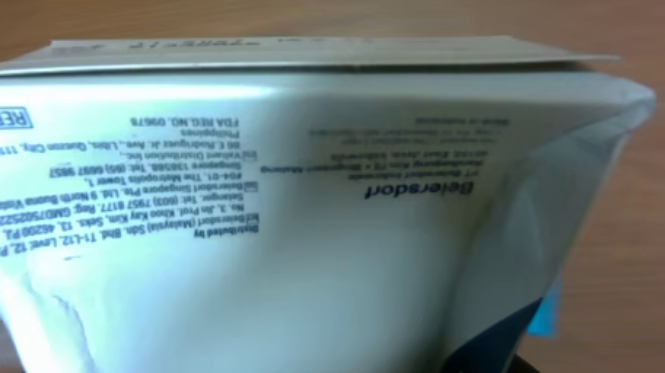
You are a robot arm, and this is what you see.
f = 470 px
- Which has the larger distance to the camera, the point at (597, 67) or the point at (487, 364)? Answer in a sentence.
- It's the point at (597, 67).
- I'd like the distance from the camera to the point at (8, 346). Tell me briefly.
- 14.3 in or so.
- distance camera the point at (566, 305)
Tell me briefly.
- Somewhere near 12.9 in.
- camera to the point at (629, 73) distance pls
Tell me briefly.
- Roughly 12.7 in from the viewpoint.
